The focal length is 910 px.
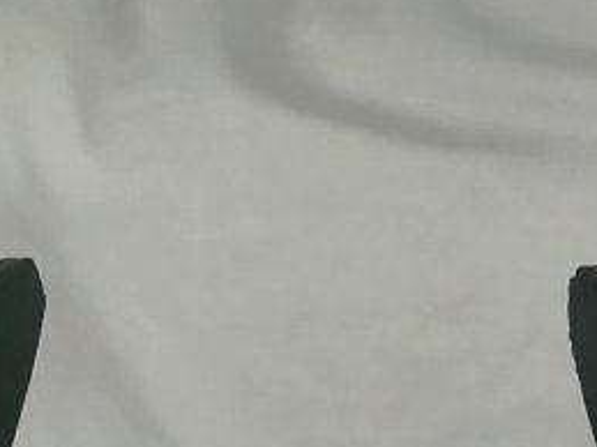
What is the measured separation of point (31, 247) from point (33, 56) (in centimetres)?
6.4

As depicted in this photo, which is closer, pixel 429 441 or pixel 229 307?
pixel 229 307

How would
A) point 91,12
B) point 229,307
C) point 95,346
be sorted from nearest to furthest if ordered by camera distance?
point 91,12
point 95,346
point 229,307

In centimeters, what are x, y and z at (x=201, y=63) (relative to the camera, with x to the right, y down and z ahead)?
(-3.4, -5.7, 32.0)

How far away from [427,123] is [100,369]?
162 mm

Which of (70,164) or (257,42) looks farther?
(257,42)

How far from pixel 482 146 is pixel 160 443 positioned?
7.10 inches

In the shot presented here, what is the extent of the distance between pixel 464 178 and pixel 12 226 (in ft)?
0.615

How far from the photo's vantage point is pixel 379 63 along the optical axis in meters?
0.355

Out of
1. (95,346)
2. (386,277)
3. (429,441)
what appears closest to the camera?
(95,346)

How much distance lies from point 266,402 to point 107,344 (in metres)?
0.071

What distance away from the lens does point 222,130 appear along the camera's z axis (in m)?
0.329

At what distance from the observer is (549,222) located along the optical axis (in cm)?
41.5

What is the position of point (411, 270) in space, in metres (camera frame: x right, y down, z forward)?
(0.047, 0.020, 0.381)

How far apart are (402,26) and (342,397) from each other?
0.153 meters

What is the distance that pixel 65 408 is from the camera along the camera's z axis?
0.320m

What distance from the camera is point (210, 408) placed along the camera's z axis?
0.348 metres

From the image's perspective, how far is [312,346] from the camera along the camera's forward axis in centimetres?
36.5

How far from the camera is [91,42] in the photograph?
30.1cm

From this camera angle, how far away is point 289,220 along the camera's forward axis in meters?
0.349

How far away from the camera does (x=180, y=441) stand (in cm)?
34.4

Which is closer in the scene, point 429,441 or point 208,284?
point 208,284

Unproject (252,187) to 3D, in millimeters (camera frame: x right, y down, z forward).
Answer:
(-17, -14, 339)
